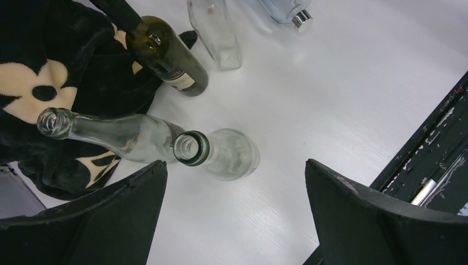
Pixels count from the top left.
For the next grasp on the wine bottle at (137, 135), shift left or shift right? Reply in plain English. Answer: From what I can see, left.
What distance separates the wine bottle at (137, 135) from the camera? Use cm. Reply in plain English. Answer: Approximately 33.9 cm.
